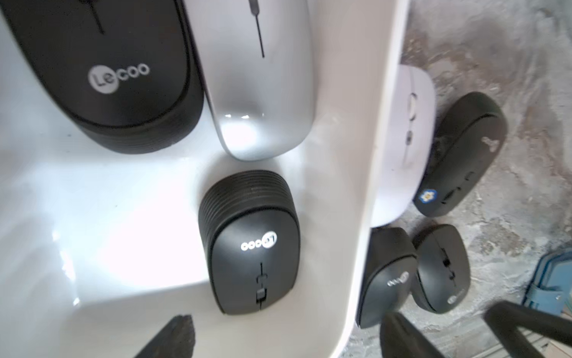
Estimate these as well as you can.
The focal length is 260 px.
[request] Depth ordering question: the point at x=430, y=275 in front of the point at x=268, y=174 relative to the camera? Return a boolean.
[reply] False
[request] Depth ordering question: the point at x=75, y=253 in front of the point at x=26, y=98 relative to the camera? Return a boolean.
[reply] False
[request] Depth ordering question: the point at x=182, y=266 in front of the point at x=492, y=22 relative to the camera? Return a boolean.
[reply] True
[request] The point at x=176, y=17 — depth (inches)?
[reply] 4.0 inches
[request] Using depth, how far is the point at x=268, y=174 from the point at x=75, y=253 (inches)?
[reply] 4.3 inches
[request] Quick check: how far is the point at x=492, y=22 from the point at x=176, y=17 (inches)?
[reply] 8.9 inches
